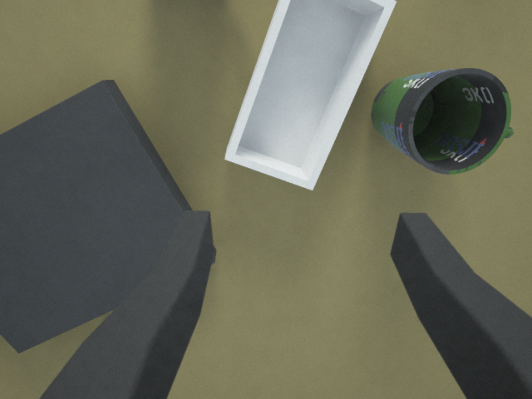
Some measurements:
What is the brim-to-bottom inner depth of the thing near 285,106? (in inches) 2 inches.
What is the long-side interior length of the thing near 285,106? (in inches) 6 inches.
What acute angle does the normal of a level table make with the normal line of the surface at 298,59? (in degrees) 0°.
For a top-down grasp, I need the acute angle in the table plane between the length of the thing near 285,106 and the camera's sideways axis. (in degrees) 69°.
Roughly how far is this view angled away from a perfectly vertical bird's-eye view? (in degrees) 20°.
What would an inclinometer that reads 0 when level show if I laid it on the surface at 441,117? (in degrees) 84°.
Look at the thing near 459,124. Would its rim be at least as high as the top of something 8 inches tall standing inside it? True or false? False.
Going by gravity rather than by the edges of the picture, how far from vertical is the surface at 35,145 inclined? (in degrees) 90°.
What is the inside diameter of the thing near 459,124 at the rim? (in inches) 3 inches.
